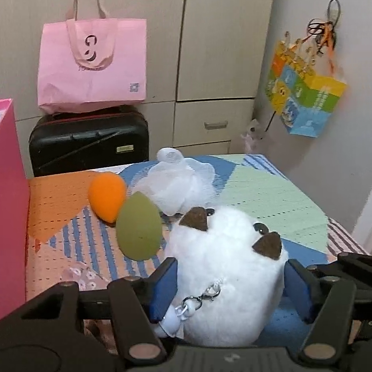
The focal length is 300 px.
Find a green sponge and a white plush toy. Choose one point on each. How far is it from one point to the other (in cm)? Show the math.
Green sponge: pixel (139, 230), depth ≈ 23.1 cm
White plush toy: pixel (226, 268), depth ≈ 14.2 cm
Difference across the image ≈ 7.2 cm
Depth difference = 23.1 - 14.2 = 8.9 cm
Straight-line distance = sqrt(difference across the image^2 + depth difference^2) = sqrt(7.2^2 + 8.9^2) = 11.4 cm
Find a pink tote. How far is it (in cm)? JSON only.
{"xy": [93, 64], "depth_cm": 70.5}
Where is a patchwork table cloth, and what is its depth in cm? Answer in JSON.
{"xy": [266, 196], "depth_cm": 34.6}
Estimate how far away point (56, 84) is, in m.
0.671
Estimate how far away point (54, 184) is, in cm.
30.1
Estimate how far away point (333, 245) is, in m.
0.288
